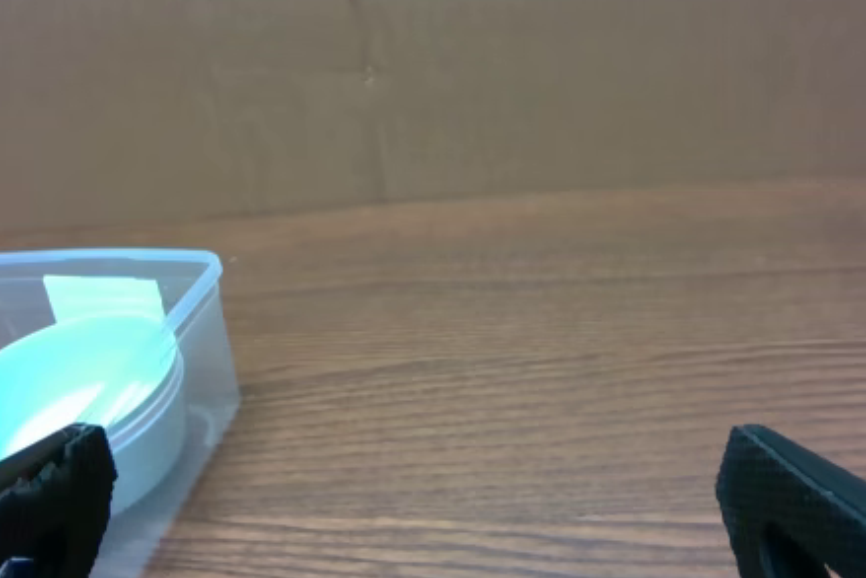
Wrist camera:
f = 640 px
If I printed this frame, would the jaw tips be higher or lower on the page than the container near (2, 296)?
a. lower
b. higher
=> a. lower
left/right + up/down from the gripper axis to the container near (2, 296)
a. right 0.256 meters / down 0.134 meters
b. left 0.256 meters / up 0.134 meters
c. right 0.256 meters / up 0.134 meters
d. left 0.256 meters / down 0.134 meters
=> d. left 0.256 meters / down 0.134 meters
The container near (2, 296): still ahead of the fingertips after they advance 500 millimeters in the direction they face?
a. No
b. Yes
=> a. No
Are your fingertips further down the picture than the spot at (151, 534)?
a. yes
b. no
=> b. no
